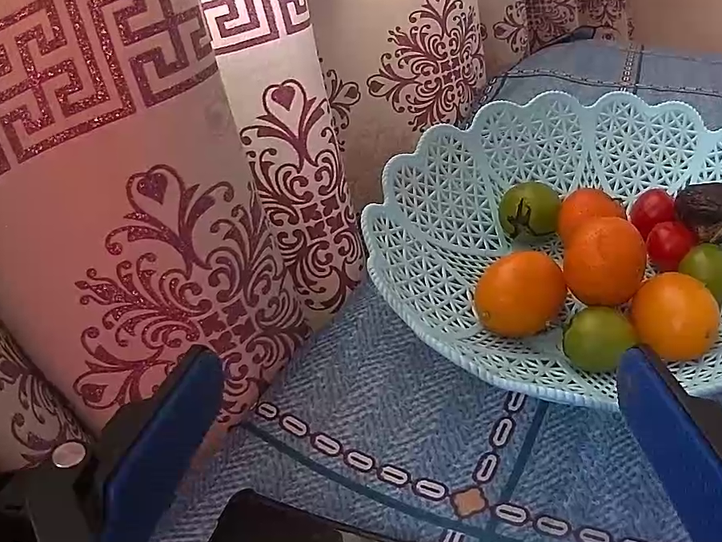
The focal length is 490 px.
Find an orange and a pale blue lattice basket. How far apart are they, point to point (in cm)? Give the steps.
Orange: pixel (521, 293), depth ≈ 20.4 cm
Pale blue lattice basket: pixel (431, 238), depth ≈ 25.1 cm
Difference in the image plane ≈ 4.2 cm
Depth difference = 25.1 − 20.4 = 4.7 cm
Total distance = √(difference in the image plane² + depth difference²) = √(4.2² + 4.7²) = 6.3 cm
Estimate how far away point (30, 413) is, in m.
0.128
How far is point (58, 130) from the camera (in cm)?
13.1
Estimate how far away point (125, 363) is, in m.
0.170
